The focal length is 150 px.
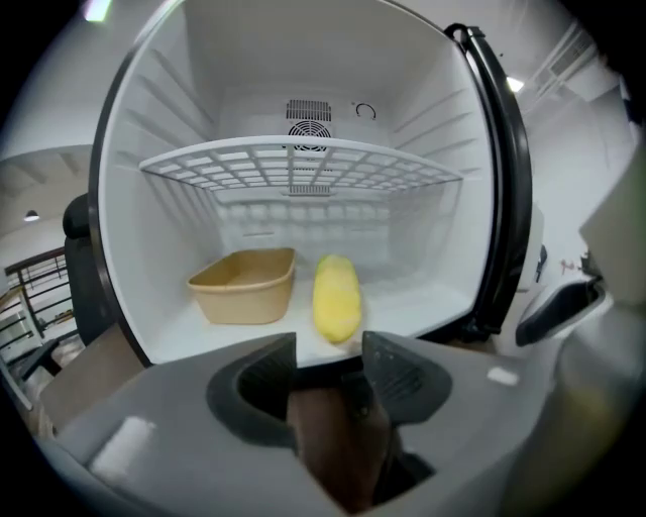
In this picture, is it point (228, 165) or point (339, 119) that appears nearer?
point (228, 165)

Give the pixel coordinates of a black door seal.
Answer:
[505,203]

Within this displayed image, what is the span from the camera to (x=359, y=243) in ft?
1.054

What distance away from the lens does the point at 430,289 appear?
0.207 metres

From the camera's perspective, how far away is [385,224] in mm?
323

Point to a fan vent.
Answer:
(308, 111)

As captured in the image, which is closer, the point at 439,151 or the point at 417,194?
the point at 439,151

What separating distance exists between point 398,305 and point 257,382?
0.172 metres

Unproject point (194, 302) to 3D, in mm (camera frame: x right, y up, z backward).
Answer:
(-169, -57, -154)

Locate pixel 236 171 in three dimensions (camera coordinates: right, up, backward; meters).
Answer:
(-0.105, 0.102, -0.149)

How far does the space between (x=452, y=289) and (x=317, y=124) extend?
1.216 feet

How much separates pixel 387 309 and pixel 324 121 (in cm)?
34.9

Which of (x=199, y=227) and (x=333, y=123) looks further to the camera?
(x=333, y=123)

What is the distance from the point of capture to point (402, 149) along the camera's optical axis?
0.813 ft

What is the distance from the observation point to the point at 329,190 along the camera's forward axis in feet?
0.932

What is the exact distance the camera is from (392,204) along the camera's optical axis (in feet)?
0.998

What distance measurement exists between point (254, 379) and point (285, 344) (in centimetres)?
3.3

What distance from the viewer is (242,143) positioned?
9.1 centimetres

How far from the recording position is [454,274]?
0.180 m
